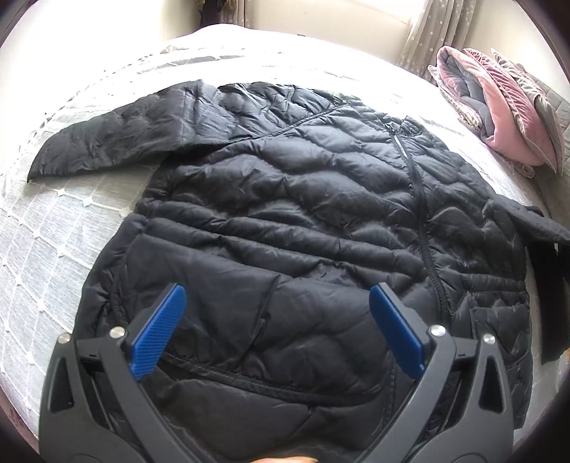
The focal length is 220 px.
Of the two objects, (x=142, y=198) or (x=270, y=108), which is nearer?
(x=142, y=198)

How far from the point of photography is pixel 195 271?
14.5 centimetres

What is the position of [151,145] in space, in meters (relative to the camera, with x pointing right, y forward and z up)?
(-0.143, 0.206, 0.094)

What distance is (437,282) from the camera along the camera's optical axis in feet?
0.52

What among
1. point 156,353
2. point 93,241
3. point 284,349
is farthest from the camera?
point 93,241

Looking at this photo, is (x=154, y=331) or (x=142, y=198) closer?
(x=154, y=331)

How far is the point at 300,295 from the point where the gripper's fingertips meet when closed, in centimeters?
2.1

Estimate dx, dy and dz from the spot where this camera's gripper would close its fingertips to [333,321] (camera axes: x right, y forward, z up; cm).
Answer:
(3.6, -0.3, -2.5)

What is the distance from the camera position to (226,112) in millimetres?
263

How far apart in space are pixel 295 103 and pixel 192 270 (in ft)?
0.95

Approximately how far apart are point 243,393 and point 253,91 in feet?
1.25

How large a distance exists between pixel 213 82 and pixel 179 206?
0.31 m

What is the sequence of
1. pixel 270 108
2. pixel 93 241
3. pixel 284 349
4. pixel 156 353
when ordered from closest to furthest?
1. pixel 156 353
2. pixel 284 349
3. pixel 93 241
4. pixel 270 108

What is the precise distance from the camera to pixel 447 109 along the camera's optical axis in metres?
0.60

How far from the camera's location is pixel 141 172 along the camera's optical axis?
0.22 m

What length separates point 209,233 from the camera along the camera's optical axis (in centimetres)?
17.7

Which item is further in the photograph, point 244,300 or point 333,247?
point 333,247

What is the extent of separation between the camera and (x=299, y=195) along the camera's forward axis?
0.20 metres

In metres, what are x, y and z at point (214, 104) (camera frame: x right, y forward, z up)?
(-0.089, 0.268, 0.176)

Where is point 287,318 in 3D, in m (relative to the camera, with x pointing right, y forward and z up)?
(0.006, 0.131, -0.058)

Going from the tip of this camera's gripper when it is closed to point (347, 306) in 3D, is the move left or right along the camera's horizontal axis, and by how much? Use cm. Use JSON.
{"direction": "right", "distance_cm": 4.6}

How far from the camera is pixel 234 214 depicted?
7.55 inches

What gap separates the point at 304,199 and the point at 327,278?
0.250ft

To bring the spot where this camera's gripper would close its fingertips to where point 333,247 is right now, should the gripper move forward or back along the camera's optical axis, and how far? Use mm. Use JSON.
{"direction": "forward", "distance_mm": 47}

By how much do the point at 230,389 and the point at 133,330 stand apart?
0.255 ft

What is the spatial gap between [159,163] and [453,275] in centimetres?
33.4

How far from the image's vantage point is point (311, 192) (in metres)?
0.20
